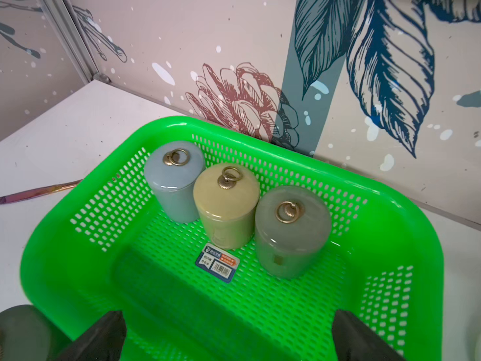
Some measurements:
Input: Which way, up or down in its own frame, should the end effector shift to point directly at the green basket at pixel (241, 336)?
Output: down
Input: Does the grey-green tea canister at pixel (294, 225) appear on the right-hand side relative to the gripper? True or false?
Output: true
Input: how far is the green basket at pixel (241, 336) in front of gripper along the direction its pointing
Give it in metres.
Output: 0.099 metres
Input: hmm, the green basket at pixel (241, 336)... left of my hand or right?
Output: right
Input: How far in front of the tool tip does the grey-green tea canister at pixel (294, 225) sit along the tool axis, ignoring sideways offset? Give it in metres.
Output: 0.127 metres
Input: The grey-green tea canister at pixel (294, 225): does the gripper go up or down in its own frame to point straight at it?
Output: down
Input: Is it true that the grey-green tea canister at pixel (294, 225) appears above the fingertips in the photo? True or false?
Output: true
